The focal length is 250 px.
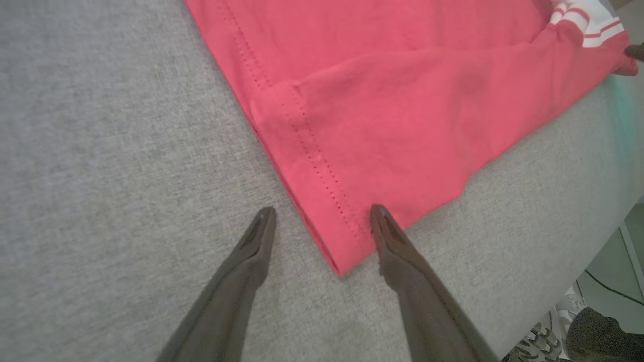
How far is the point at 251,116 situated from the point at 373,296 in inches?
3.84

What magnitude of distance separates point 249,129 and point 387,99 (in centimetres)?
6.8

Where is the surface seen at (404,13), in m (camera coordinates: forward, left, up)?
(0.139, -0.048, 0.103)

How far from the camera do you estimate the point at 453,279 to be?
136 mm

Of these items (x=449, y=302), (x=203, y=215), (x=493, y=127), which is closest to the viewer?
(x=449, y=302)

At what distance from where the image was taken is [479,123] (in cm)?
14.7

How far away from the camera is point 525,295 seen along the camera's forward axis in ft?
0.547

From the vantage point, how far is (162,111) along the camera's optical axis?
0.092 metres

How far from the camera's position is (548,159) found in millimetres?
181

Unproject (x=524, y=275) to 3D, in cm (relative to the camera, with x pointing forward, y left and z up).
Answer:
(16.6, -14.1, -5.9)

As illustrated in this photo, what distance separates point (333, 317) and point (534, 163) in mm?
180

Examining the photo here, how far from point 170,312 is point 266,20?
12.7 cm

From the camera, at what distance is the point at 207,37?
0.321 ft

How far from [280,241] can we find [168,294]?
44mm

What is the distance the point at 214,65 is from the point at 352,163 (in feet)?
0.236

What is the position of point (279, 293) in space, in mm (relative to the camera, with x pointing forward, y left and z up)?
(100, 17, -41)

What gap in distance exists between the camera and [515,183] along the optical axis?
163 millimetres

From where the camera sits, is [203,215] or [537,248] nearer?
[203,215]

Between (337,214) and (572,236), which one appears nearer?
(337,214)

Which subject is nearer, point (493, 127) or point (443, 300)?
point (443, 300)

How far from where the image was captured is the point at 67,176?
0.259 ft

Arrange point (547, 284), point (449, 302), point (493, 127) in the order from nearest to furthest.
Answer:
point (449, 302)
point (493, 127)
point (547, 284)

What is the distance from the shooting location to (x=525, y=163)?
16.8 cm
